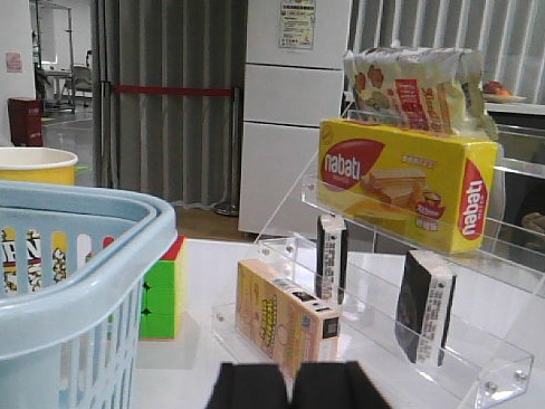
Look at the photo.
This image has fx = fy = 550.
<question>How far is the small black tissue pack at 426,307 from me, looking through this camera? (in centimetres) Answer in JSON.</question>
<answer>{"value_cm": 40.8}</answer>
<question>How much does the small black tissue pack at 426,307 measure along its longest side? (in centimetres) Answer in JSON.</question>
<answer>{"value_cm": 8.6}</answer>
